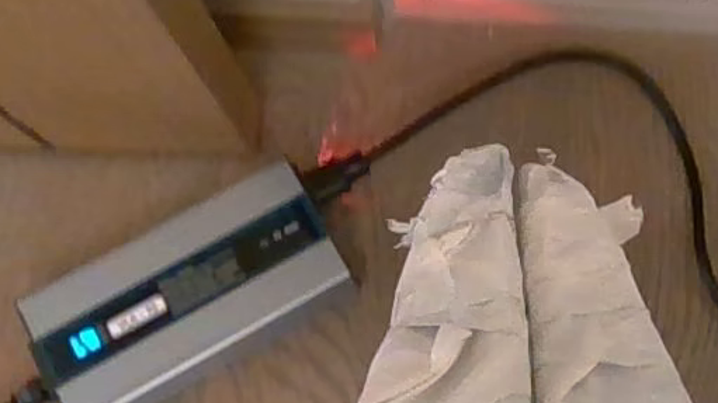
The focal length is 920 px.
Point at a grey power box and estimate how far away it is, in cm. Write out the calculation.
Position in the image: (231, 270)
Endpoints: (41, 376), (322, 226)
Size in the image = sqrt((322 - 41)^2 + (376 - 226)^2) = 319 px
Actual size: about 22.5 cm
Distance from the camera = focal length * actual size / size in the image = 920 * 22.5 / 319 = 64.9 cm
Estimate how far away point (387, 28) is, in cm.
76.3
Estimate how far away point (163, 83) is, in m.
0.583
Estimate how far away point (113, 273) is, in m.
0.669
